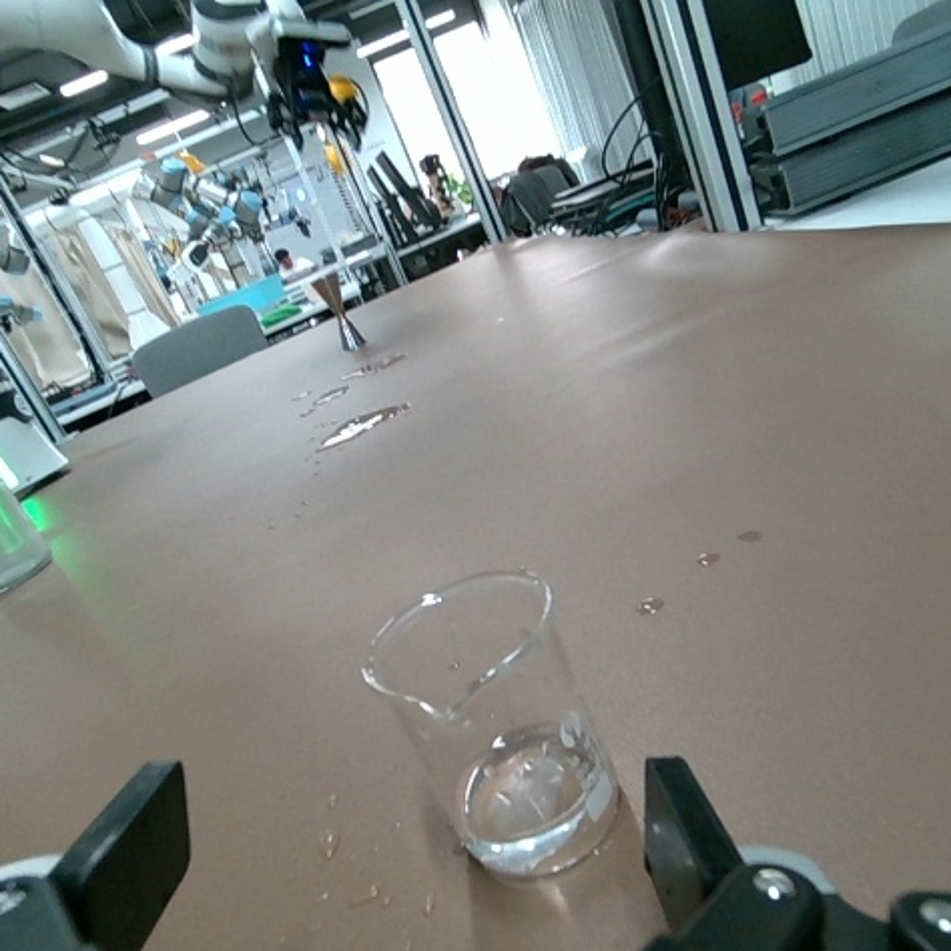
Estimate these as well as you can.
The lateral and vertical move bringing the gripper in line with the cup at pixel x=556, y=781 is 3.2 cm to the right and 1.3 cm down.
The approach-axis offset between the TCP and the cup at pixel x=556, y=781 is 1.9 cm.
